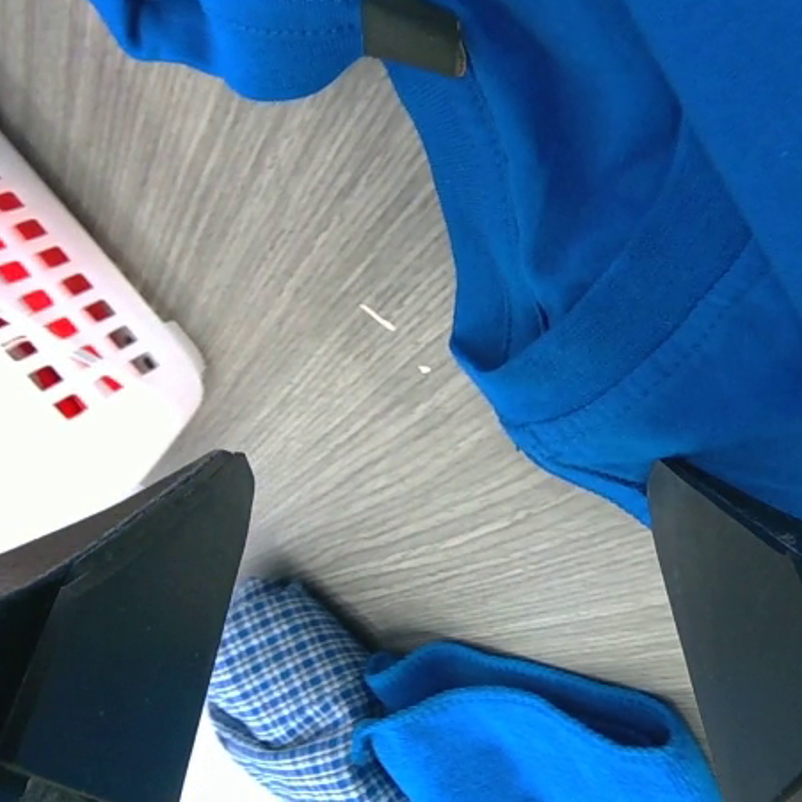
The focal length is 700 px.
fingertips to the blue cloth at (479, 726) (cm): 14
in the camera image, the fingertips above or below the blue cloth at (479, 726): above
